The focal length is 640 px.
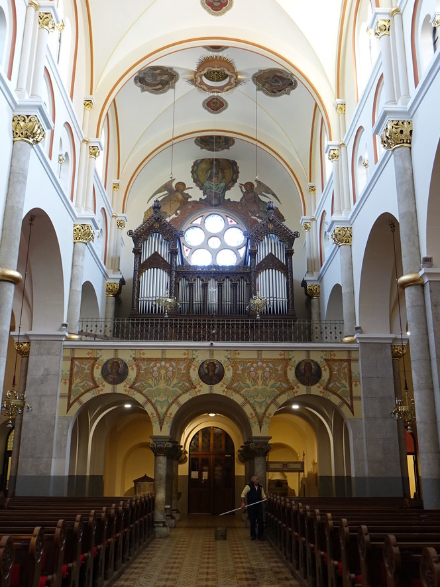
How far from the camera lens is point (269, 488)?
26.2 m

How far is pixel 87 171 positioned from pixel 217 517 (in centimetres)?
1354

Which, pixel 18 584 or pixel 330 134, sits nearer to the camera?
pixel 18 584

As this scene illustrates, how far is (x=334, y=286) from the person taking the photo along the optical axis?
21.4m

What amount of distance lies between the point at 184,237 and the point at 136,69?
9.40m

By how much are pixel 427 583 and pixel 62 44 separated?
54.3 ft

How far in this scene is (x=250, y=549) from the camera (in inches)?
536

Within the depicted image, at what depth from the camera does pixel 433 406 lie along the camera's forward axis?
37.0 ft

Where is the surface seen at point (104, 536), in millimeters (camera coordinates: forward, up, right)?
(8962, -3358, -1597)

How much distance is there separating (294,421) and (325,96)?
42.8 feet

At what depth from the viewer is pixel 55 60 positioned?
15.8m

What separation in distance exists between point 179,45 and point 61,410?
39.7 feet

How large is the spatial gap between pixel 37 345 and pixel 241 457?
7269 mm

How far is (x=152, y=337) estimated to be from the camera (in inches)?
875

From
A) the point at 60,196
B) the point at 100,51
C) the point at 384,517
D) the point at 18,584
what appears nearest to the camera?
the point at 18,584

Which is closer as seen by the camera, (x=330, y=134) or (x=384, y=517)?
(x=384, y=517)

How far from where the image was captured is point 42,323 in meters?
17.7

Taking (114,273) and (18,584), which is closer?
(18,584)

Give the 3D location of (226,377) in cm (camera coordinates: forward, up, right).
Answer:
(1798, -233, 20)

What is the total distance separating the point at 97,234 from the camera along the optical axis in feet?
69.0

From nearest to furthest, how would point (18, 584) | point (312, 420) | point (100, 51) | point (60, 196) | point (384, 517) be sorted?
point (18, 584) < point (384, 517) < point (60, 196) < point (100, 51) < point (312, 420)

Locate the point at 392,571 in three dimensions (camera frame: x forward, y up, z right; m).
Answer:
(4.81, -2.07, 1.29)

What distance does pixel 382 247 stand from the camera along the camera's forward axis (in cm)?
1649
